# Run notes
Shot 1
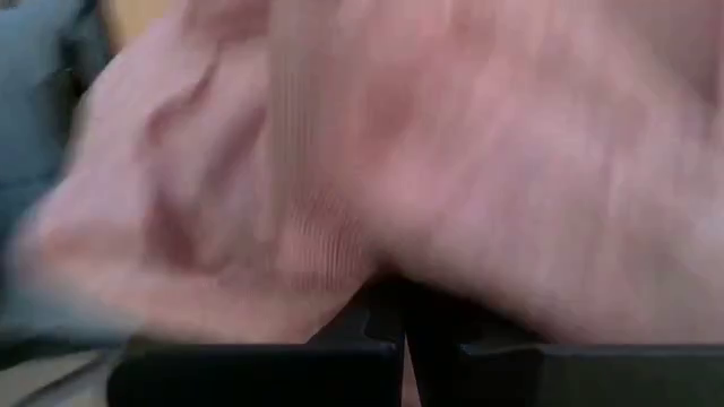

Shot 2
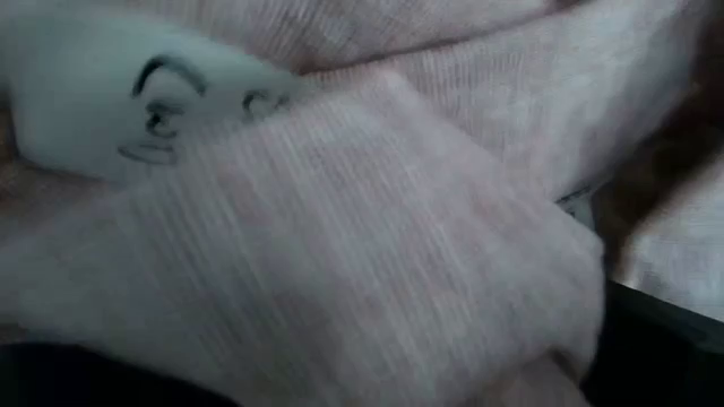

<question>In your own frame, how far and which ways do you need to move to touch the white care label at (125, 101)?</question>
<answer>It needs 0.050 meters left, 0.051 meters up and 0.035 meters back.</answer>
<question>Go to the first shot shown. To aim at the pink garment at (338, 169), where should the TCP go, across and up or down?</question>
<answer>Shift 0.018 meters left and 0.032 meters up.</answer>
